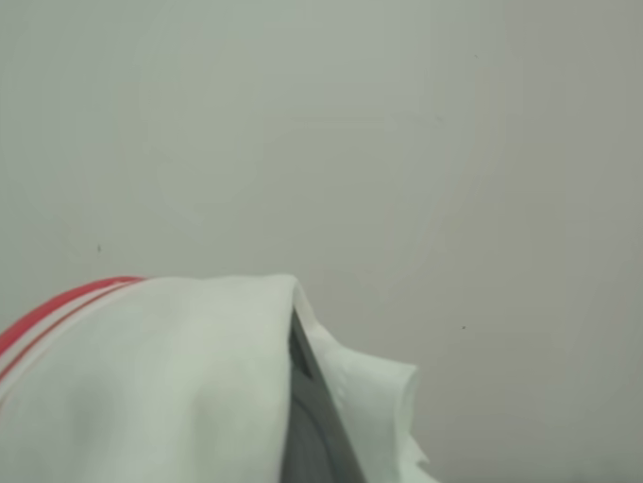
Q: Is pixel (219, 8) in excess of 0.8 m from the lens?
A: no
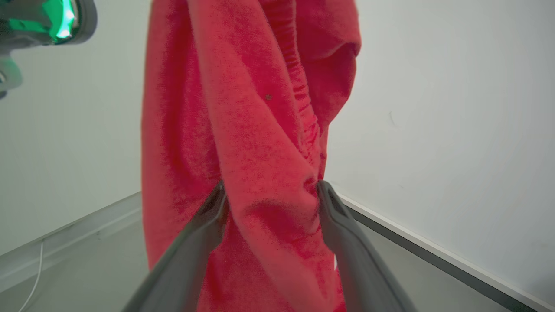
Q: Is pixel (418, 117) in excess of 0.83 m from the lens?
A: no
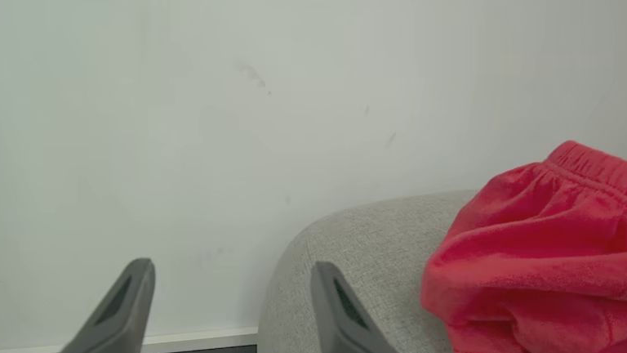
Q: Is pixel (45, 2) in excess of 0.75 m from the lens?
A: no
